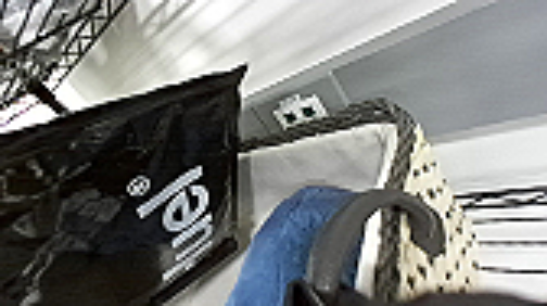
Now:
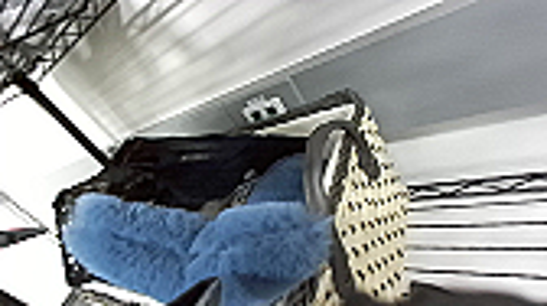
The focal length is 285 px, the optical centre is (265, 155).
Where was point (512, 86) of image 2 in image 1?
out of view
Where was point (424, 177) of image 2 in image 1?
[493, 181]
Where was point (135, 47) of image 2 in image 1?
[153, 47]
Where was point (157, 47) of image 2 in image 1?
[177, 46]
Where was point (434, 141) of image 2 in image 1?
[506, 140]
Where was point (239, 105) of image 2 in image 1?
[271, 106]
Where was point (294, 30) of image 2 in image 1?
[336, 17]
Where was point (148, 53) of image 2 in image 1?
[167, 53]
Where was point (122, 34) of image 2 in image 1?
[138, 34]
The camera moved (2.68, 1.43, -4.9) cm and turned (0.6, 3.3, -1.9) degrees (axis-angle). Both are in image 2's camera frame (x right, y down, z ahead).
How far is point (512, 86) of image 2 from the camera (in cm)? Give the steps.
Match in image 1: out of view, so can't triangulate
Depth by eye ~ 27.2 cm
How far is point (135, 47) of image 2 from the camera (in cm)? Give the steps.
Match in image 1: (153, 47)
Lens distortion: small
With the camera's turn undone = (153, 47) rotated by (-0.6, -3.3, 1.9) degrees = (138, 44)
Shift in x = 138 - 135 = 3 px, too small to triangulate
Depth by eye ~ 50.9 cm
